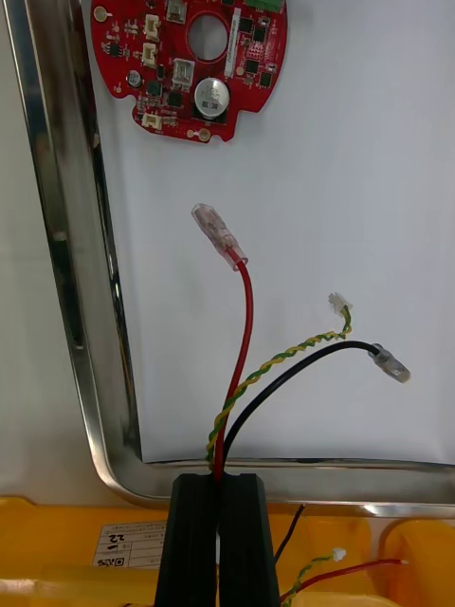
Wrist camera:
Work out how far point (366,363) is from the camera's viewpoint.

The range from the camera to point (366,363) is 22.3 centimetres.

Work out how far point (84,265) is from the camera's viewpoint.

The range from the camera to point (84,265) is 19.9 centimetres.

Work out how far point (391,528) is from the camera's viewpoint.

The range from the camera to point (391,528) is 26.2 centimetres.

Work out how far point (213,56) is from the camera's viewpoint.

The range from the camera to point (213,56) is 17.8 centimetres.

